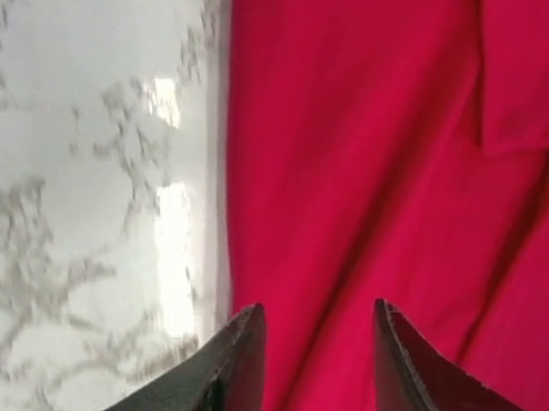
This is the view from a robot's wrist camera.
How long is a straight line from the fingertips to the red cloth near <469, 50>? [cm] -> 11.1
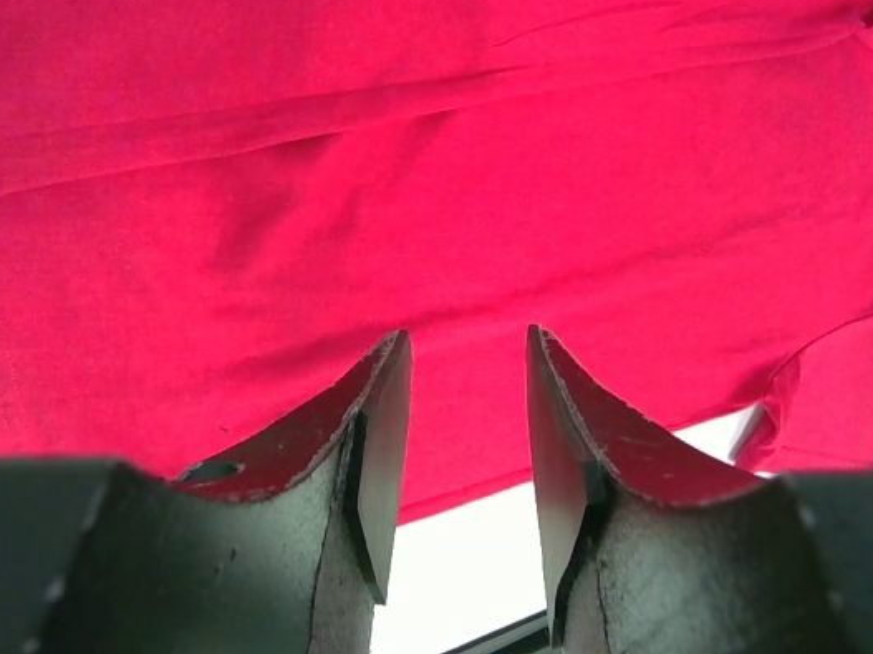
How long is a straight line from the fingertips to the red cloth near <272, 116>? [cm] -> 13.5
